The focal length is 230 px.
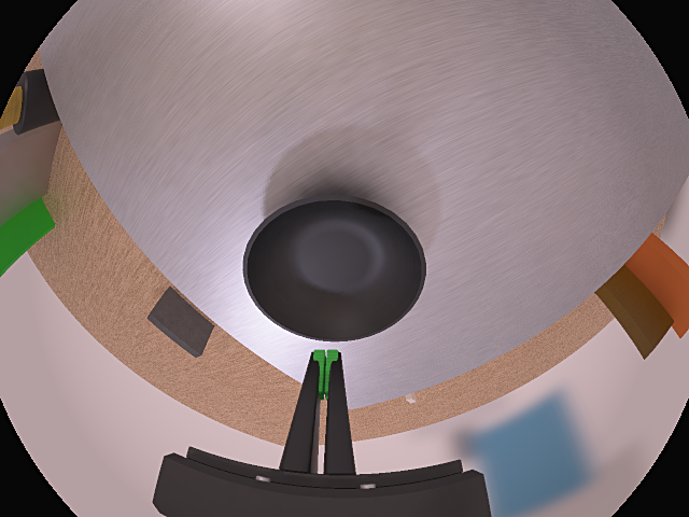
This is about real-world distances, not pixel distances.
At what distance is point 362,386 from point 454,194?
0.273 meters

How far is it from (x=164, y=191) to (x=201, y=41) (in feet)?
0.367

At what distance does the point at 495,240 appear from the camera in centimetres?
16.4

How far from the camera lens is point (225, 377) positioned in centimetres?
203.7

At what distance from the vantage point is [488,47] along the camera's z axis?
0.272 feet

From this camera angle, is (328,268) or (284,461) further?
(328,268)

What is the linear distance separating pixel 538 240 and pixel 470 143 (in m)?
0.124

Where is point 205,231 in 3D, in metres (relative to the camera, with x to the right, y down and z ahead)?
(-0.107, -0.021, 0.154)

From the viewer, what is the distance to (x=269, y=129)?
118 mm

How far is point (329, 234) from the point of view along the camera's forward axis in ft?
0.508

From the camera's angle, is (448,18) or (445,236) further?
(445,236)

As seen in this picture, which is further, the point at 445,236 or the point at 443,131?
the point at 445,236

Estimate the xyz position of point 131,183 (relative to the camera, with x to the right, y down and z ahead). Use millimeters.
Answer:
(-175, -61, 126)

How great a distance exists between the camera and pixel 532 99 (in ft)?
0.322

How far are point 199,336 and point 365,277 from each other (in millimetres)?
1672

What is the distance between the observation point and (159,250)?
162 millimetres

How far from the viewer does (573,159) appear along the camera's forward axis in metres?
0.118
